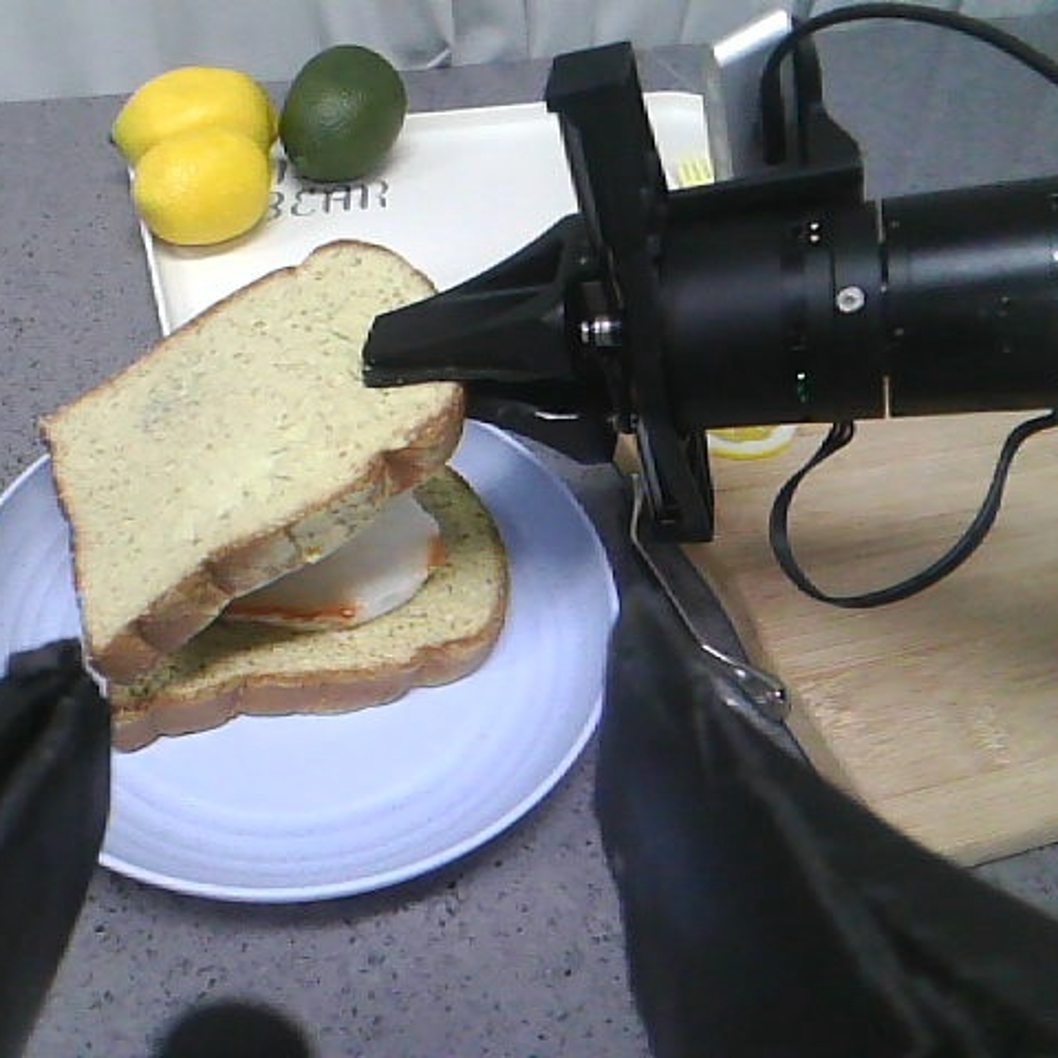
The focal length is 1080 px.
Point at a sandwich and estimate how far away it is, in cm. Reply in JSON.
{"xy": [283, 552], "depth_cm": 30.9}
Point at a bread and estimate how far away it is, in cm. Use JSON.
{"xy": [239, 450], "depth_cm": 32.1}
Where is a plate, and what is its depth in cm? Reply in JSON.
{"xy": [274, 810], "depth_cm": 33.6}
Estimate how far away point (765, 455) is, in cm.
44.0
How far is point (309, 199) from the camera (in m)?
0.613
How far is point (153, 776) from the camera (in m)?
0.341
